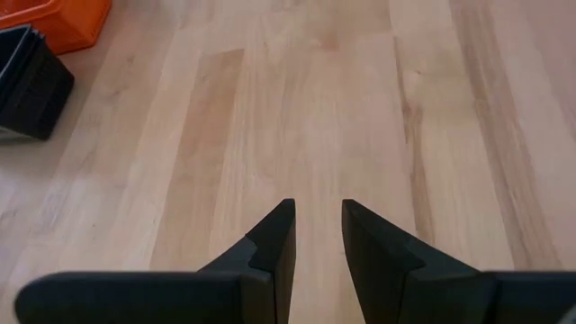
Query: Does a rightward nudge carry the black basket at (37, 79) away from the centre or toward the centre of the image?
Result: Toward the centre
Query: To set a cup down right next to the orange basket at (68, 19), which side of the image should it go on, right or left?
Result: Left
